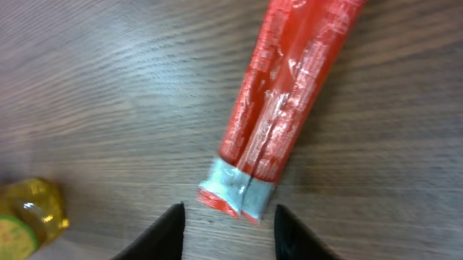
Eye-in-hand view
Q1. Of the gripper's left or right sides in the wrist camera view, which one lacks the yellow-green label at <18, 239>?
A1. right

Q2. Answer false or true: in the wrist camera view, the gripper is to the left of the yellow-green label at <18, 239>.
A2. false

